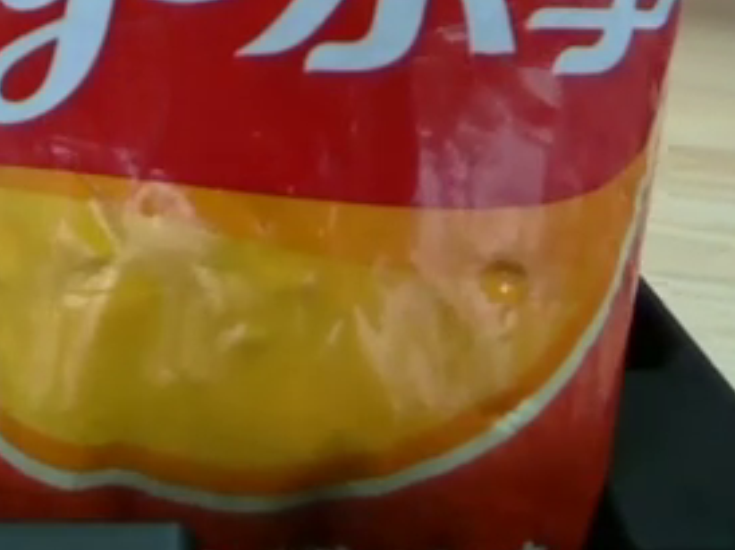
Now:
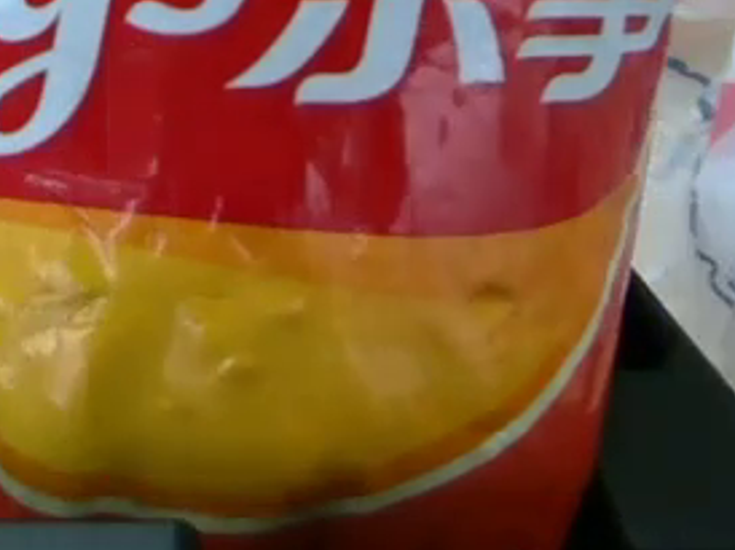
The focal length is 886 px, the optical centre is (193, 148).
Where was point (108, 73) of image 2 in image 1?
moved
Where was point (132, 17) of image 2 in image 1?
moved
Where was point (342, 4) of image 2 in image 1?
moved
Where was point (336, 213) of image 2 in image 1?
moved
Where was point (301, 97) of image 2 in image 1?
moved
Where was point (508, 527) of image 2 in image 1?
on the gripper
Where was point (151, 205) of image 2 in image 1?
moved
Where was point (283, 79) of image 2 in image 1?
moved
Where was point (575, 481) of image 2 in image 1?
on the gripper
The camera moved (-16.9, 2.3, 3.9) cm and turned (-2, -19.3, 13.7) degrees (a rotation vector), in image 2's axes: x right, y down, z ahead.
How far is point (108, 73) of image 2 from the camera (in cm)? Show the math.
In image 1: it moved, so can't triangulate
Estimated depth: about 6.0 cm
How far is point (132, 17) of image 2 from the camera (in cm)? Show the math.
In image 1: it moved, so can't triangulate
Estimated depth: about 5.9 cm
